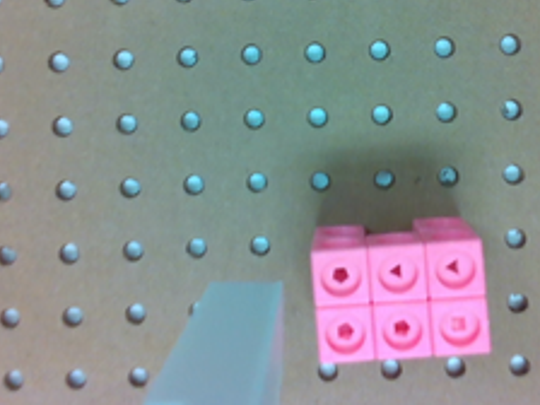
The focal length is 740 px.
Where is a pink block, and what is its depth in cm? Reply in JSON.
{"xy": [459, 321], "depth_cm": 25.3}
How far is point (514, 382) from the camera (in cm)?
29.2
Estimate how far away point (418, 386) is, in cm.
29.2
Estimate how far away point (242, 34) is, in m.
0.287
